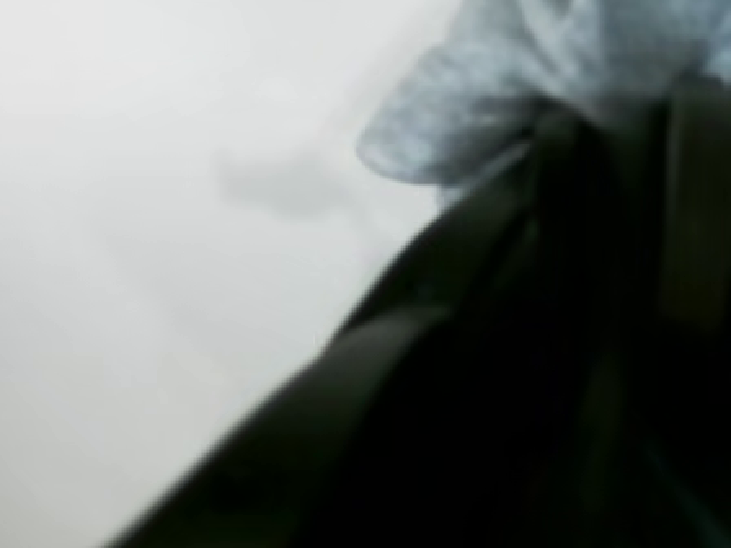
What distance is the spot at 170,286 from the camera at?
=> 32.8 centimetres
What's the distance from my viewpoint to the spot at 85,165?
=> 33.0 centimetres
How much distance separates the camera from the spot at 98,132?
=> 32.6 centimetres
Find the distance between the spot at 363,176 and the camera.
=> 29.2 centimetres
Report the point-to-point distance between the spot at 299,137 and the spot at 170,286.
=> 6.9 centimetres
